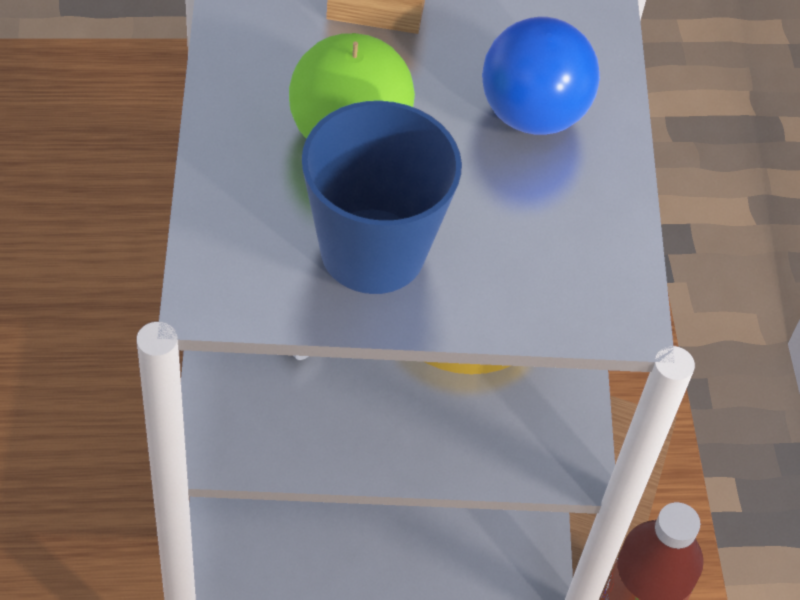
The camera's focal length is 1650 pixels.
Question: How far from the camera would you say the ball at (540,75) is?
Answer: 0.91 metres

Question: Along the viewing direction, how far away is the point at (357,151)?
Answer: 0.88 metres

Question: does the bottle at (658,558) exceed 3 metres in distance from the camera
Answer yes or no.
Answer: No

